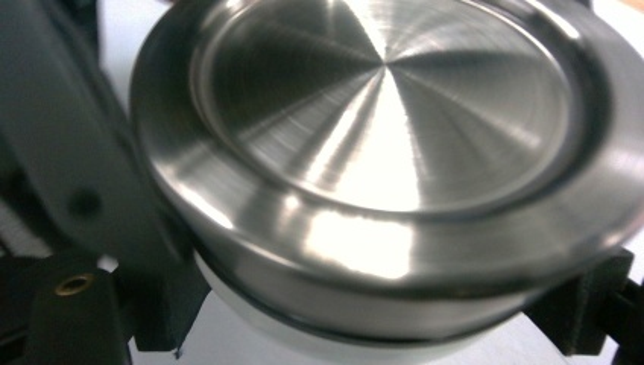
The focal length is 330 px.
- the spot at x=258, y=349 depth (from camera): 15.7 cm
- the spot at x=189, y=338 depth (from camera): 16.0 cm
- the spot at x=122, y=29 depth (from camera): 32.4 cm
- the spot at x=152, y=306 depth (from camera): 6.6 cm
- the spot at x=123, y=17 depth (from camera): 33.8 cm
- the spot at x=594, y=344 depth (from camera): 7.6 cm
